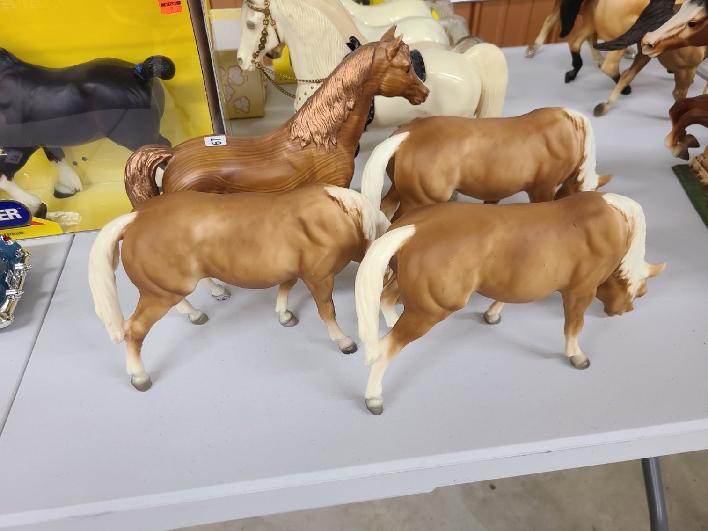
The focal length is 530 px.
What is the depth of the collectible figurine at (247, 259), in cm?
42.6
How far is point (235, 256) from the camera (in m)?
0.384
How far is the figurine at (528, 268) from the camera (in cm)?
40.8
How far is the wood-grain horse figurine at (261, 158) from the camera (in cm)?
47.2
